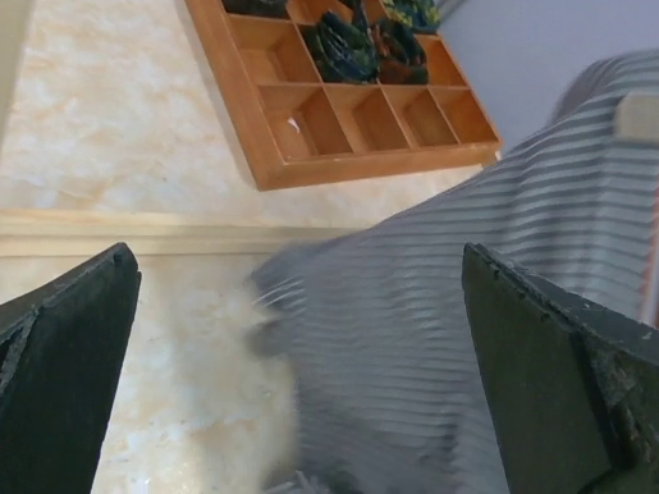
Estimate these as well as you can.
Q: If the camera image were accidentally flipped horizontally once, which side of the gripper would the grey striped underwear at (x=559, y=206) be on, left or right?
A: left
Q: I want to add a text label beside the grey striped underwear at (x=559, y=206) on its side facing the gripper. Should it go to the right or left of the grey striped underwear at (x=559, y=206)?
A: left
